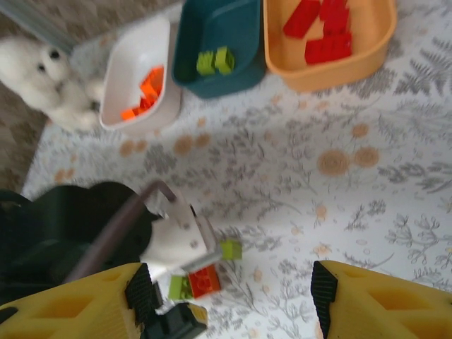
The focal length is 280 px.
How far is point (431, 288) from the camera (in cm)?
6.9
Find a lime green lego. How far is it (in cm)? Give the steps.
Pixel: (224, 61)
Edge pixels: (215, 60), (234, 60)
Size in pixels = 234 - 215 = 19 px
Real size ≈ 3.5 cm
Depth = focal length · real size / size in pixels = 280 · 3.5 / 19 = 51.6 cm
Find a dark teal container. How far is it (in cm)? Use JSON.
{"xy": [212, 24], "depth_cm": 57.3}
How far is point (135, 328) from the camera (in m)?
0.080
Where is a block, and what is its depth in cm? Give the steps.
Pixel: (301, 19)
Edge pixels: (293, 12), (311, 24)
Size in pixels = √((311 - 293)² + (24 - 12)²) = 22 px
Real size ≈ 3.6 cm
Depth = focal length · real size / size in pixels = 280 · 3.6 / 22 = 45.8 cm
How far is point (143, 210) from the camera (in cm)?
19.5
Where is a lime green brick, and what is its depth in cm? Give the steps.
Pixel: (231, 247)
Edge pixels: (231, 239), (231, 259)
Size in pixels = 259 - 239 = 20 px
Real size ≈ 2.5 cm
Depth = focal length · real size / size in pixels = 280 · 2.5 / 20 = 35.0 cm
